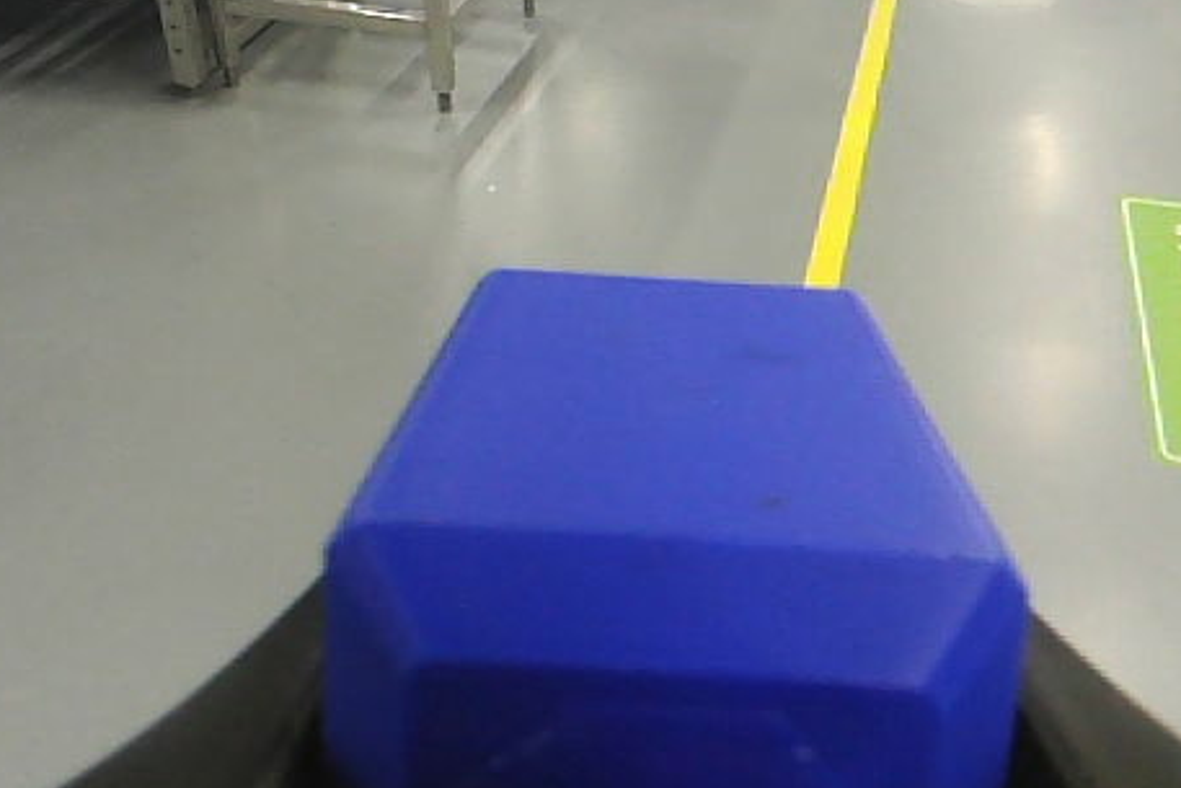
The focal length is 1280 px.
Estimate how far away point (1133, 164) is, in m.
2.458
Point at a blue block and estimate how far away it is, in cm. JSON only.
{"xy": [670, 559], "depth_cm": 8.5}
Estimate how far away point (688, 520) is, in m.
0.089
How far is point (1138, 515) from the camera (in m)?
1.623
